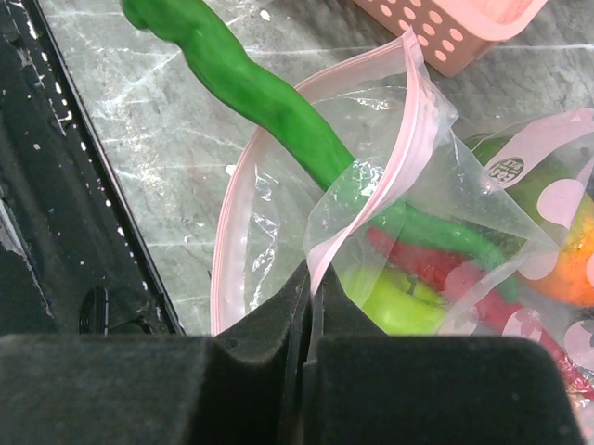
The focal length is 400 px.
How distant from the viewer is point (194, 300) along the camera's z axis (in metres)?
0.271

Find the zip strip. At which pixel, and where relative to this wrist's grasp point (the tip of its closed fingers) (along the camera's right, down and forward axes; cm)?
(229,213), offset (-3.8, -2.2, 3.9)

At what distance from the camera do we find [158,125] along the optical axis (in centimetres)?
27.4

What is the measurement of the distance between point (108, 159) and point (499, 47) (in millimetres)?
274

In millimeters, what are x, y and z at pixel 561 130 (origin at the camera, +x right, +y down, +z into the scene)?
(121, -42, 174)

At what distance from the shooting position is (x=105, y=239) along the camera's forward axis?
27.3cm

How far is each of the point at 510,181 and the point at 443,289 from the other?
58mm

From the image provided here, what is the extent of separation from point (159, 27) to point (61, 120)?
0.157 meters

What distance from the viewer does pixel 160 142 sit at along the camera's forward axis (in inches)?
10.77

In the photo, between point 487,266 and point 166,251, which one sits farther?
point 166,251

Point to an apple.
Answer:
(390, 301)

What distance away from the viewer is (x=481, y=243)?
17.6cm

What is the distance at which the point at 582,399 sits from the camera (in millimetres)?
189

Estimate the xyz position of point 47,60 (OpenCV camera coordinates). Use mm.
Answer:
(-163, -107, 277)

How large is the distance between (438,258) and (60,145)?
24.9cm

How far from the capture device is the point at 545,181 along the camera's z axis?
0.559 ft

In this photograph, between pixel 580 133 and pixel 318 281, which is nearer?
pixel 318 281

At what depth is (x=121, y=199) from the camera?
27.4 centimetres
